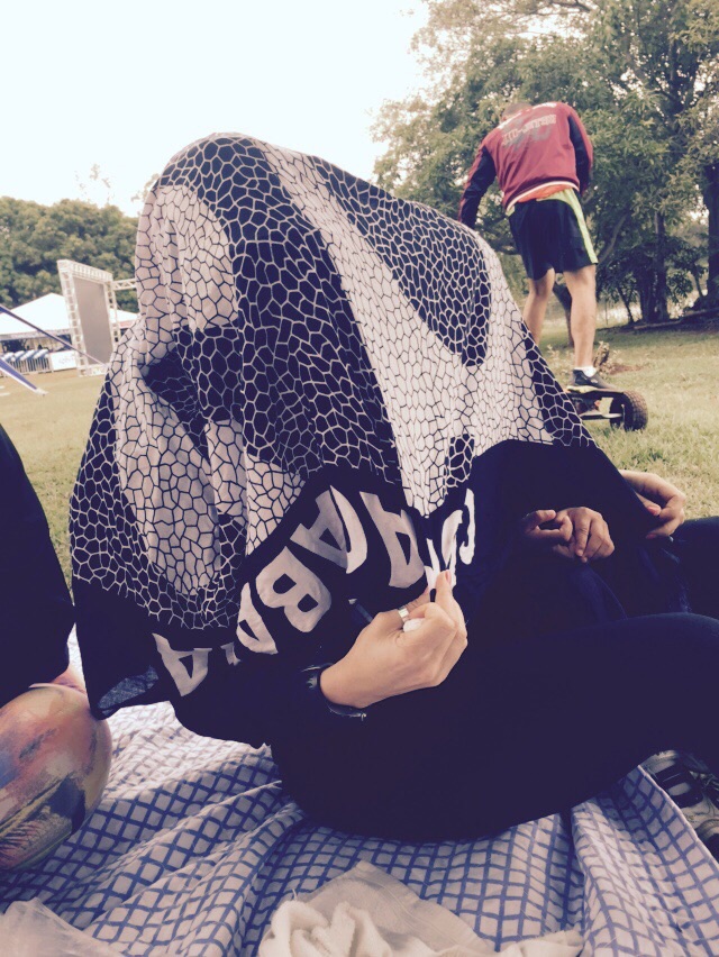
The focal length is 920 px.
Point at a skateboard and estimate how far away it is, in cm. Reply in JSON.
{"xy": [610, 407], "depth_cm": 459.5}
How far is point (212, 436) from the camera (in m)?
2.10
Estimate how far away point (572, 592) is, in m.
2.30
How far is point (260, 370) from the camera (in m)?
2.06
